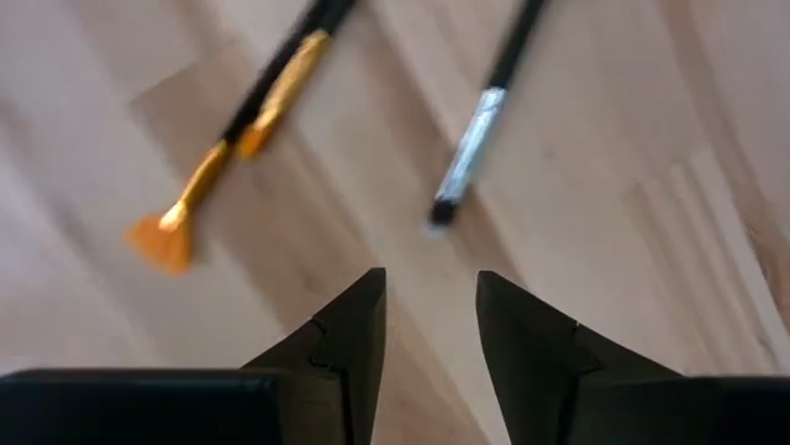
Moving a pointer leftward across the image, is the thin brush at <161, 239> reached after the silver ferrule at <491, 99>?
yes

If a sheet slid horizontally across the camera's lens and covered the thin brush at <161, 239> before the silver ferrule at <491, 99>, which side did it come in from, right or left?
left

